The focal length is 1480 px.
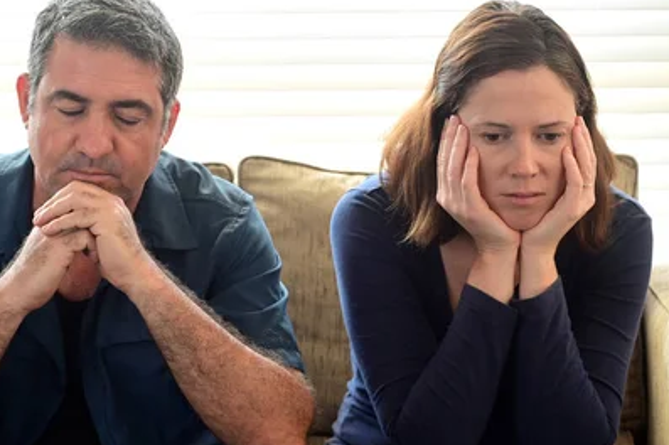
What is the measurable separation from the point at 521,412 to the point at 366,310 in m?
0.25

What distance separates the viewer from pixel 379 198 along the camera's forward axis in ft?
7.06

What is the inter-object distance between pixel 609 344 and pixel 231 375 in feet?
1.77

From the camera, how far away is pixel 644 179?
3.01 m

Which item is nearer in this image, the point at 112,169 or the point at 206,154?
the point at 112,169

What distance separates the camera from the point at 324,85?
2.99m

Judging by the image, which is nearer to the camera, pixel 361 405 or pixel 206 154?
pixel 361 405

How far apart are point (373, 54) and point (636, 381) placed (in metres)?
0.87

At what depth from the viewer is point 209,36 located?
2.96m

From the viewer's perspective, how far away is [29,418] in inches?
79.4

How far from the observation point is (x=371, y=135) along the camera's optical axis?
9.86ft

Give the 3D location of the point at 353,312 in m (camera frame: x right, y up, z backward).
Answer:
(0.03, -0.13, -2.06)

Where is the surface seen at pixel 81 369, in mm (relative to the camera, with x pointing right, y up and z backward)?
(-347, -203, -2031)

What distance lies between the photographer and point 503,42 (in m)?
2.02

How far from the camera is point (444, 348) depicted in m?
1.98

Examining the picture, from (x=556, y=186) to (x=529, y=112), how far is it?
12 centimetres

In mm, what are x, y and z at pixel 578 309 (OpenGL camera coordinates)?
(350, -124, -2129)

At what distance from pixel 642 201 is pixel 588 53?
32cm

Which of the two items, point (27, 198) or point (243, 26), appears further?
point (243, 26)

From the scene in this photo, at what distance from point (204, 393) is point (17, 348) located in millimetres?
295

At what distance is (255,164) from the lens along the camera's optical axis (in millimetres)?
2668
